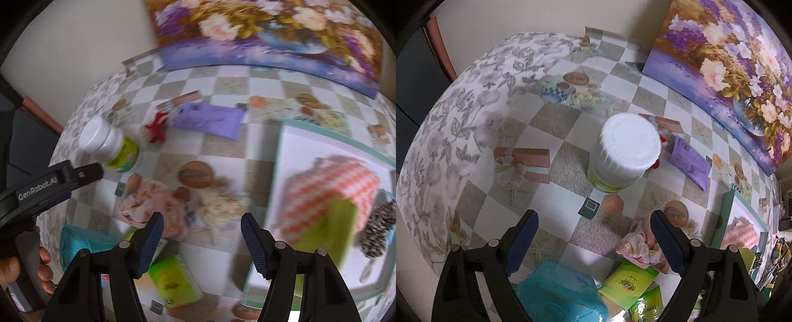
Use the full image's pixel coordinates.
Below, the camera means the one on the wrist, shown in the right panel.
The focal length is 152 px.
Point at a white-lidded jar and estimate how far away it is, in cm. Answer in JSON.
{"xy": [627, 151], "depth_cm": 10.8}
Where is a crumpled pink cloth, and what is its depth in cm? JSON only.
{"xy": [640, 246], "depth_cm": 14.2}
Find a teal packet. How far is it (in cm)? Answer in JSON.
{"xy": [559, 295], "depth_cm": 8.6}
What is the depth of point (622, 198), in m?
0.20
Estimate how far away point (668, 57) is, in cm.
23.2
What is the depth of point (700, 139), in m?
0.25
